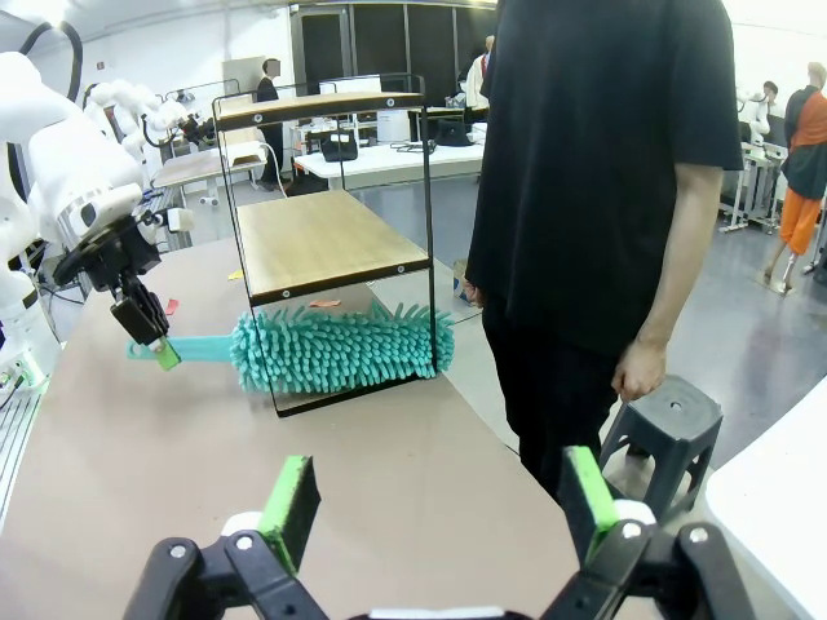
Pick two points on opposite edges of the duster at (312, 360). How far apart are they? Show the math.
Actual size ≈ 10.1 cm
Edge pixels: (309, 311), (315, 392)
Size in pixels = √((315 − 309)² + (392 − 311)²) = 81 px
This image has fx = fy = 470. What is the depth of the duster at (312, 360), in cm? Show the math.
Distance from the camera = focal length × actual size / size in pixels = 470 × 10.1 / 81 = 58.6 cm
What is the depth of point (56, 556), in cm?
34.0
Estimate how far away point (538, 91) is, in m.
0.56
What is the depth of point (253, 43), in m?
5.12
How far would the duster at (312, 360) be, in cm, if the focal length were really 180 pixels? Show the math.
Distance from the camera = focal length × actual size / size in pixels = 180 × 10.1 / 81 = 22.4 cm
